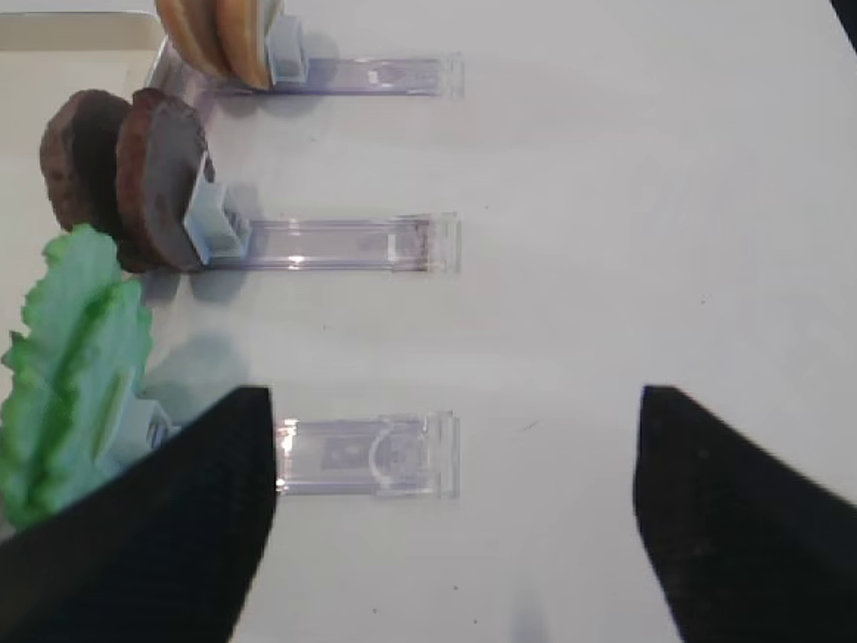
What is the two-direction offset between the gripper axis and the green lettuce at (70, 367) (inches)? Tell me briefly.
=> Shift 5.2 inches to the left and 2.0 inches down.
